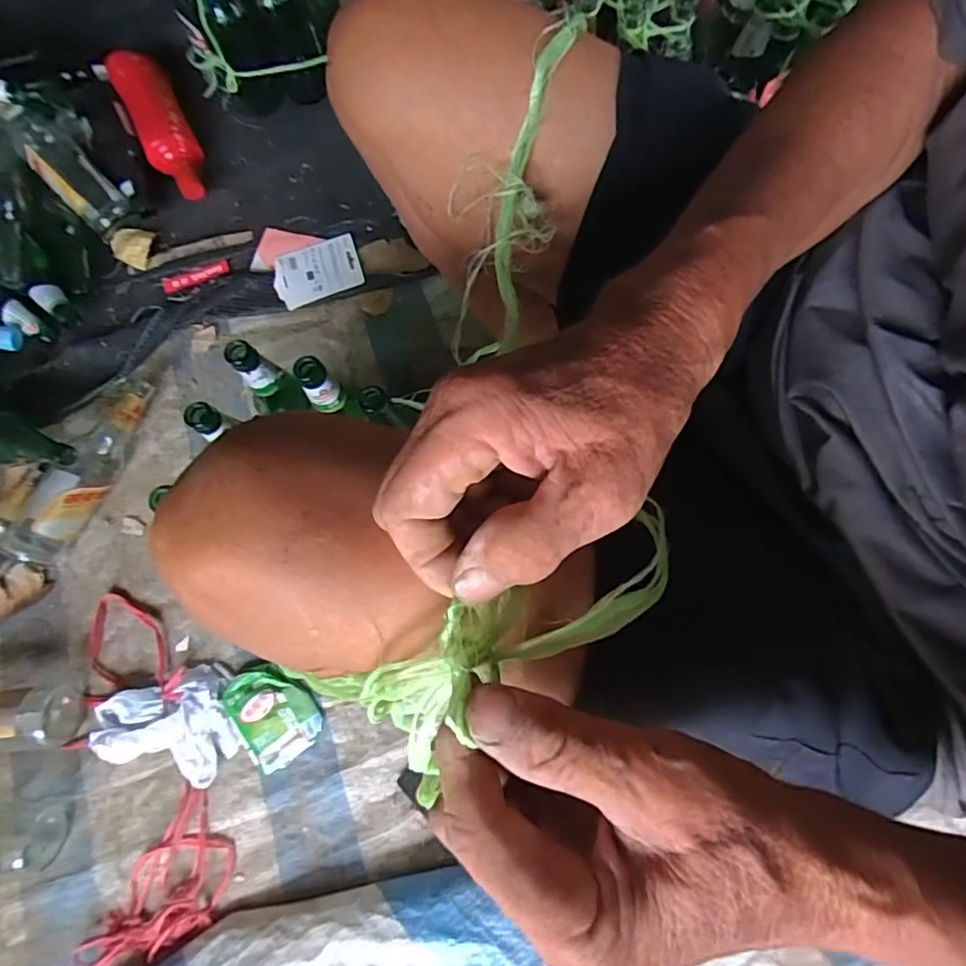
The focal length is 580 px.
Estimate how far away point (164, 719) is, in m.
0.699
